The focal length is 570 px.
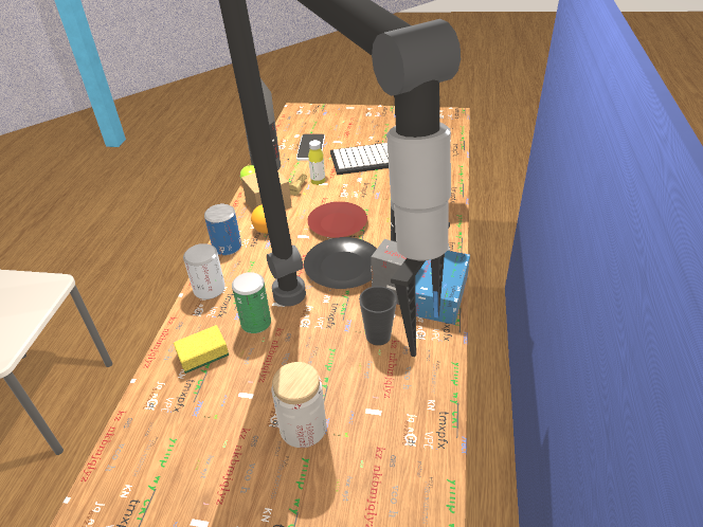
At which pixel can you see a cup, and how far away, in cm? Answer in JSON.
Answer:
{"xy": [378, 320], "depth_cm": 109.8}

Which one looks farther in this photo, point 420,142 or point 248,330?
point 248,330

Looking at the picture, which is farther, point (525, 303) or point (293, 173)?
point (525, 303)

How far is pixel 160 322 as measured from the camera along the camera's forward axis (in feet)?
7.808

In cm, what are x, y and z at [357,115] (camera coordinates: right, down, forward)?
(2.0, -50.8, 193.3)

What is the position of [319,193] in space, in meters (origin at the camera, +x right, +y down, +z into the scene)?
(-0.091, -0.199, 1.586)

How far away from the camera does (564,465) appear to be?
122.8 centimetres

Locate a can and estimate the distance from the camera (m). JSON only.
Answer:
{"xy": [204, 271], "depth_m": 1.220}

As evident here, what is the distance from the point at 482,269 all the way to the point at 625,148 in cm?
160.5

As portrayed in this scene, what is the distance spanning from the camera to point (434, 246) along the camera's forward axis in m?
0.605

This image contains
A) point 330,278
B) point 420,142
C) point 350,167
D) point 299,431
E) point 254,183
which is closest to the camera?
point 420,142

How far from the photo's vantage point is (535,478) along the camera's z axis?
5.010ft

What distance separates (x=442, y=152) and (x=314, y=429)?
1.919 ft

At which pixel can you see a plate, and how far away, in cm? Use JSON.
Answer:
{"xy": [337, 219], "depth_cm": 148.2}

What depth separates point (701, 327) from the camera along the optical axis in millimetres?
660

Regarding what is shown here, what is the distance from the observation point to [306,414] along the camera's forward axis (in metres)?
0.925

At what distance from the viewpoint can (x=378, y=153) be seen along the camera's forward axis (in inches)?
67.01

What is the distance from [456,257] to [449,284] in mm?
88

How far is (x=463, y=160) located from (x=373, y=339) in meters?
0.765

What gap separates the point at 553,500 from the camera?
1310 millimetres
